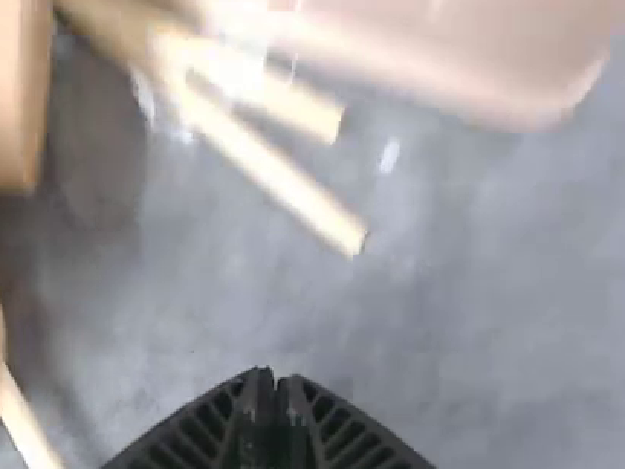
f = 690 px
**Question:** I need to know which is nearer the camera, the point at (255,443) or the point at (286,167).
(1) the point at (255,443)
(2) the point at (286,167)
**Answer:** 1

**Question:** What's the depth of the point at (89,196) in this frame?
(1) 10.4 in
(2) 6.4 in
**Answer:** 2

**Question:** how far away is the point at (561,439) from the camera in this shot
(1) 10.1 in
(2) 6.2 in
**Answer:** 2

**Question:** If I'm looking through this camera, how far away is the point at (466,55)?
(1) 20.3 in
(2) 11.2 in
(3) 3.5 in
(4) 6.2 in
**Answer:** 4

